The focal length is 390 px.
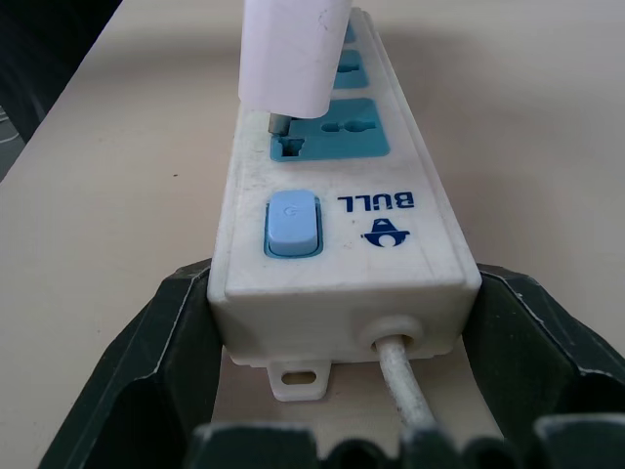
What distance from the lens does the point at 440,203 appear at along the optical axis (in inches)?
3.50

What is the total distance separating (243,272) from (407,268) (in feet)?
0.11

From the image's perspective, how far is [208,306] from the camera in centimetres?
7.8

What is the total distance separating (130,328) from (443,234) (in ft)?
0.21

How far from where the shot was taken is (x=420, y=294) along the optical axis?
75 millimetres

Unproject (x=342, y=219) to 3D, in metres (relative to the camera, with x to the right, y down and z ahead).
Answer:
(0.008, -0.003, 0.086)

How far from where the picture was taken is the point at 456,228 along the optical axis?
84mm

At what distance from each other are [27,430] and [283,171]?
0.09 meters

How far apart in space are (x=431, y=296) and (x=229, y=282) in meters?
0.04

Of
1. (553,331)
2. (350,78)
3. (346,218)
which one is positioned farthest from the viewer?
(350,78)

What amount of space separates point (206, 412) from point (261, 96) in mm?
66

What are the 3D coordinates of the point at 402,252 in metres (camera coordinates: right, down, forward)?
(0.020, 0.004, 0.079)

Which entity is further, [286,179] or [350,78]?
[350,78]

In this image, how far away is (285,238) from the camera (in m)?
0.08

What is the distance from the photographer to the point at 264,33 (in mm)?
73

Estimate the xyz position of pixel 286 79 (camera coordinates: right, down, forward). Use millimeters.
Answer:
(-4, -33, 81)

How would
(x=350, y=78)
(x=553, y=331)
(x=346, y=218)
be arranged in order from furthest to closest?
(x=350, y=78) → (x=346, y=218) → (x=553, y=331)

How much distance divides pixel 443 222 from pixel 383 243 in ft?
0.05

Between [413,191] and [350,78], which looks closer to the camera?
[413,191]

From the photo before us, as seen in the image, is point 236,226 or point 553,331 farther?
point 236,226

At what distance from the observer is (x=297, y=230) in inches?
3.20

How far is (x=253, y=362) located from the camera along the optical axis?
0.09 metres

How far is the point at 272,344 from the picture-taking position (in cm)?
8.4
